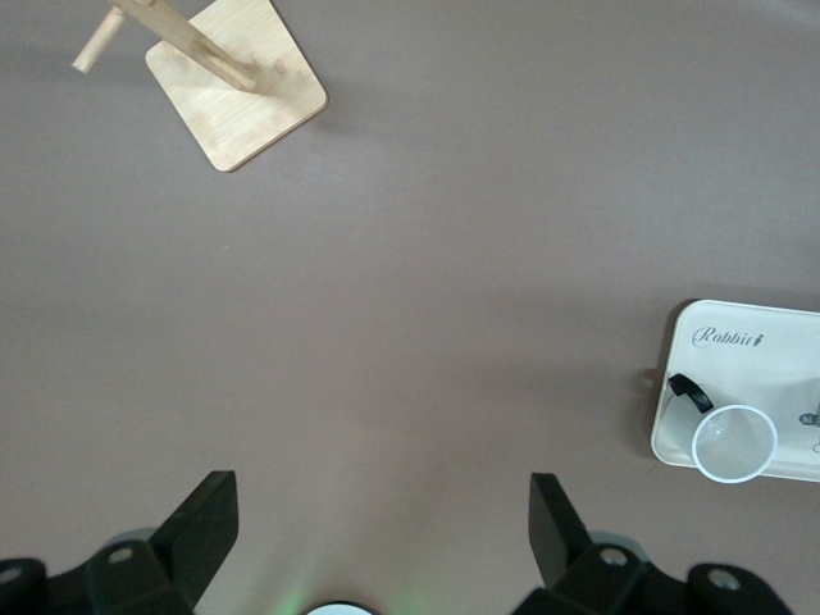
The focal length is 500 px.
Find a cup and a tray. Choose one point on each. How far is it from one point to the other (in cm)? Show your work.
Cup: at (730, 438), depth ≈ 61.6 cm
Tray: at (752, 352), depth ≈ 62.6 cm
Gap in the image plane ≈ 11.2 cm
Depth gap = 62.6 - 61.6 = 1.0 cm
Straight-line distance = sqrt(gap in the image plane^2 + depth gap^2) = sqrt(11.2^2 + 1.0^2) = 11.2 cm
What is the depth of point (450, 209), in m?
0.61
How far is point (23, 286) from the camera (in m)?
0.64
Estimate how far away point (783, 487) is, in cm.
65.9
